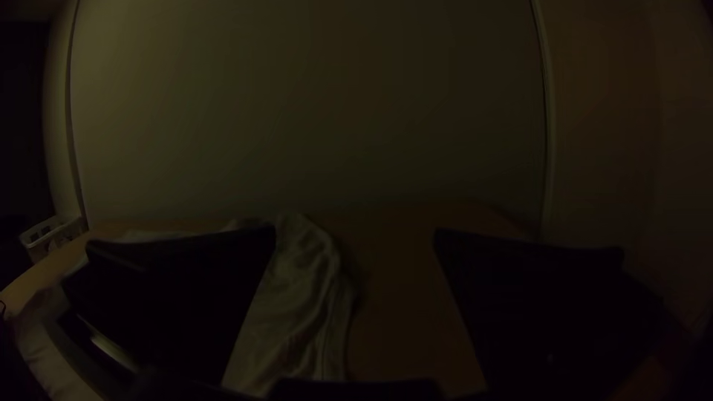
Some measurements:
Report the depth value at the spot at (x=151, y=128). -> 56 centimeters.
How much distance separates the camera from the spot at (x=481, y=157)? -> 58 centimeters.
depth from camera for the spot at (x=553, y=131) -> 55 centimeters.
Distance of the spot at (x=553, y=131) relative to the spot at (x=481, y=157)? -> 26 centimeters.
I'd like the distance from the camera to the spot at (x=312, y=186). -> 60 centimeters.
If I drew a straight line from the spot at (x=525, y=93) to the spot at (x=528, y=19), how long would it be? -> 22 centimeters.
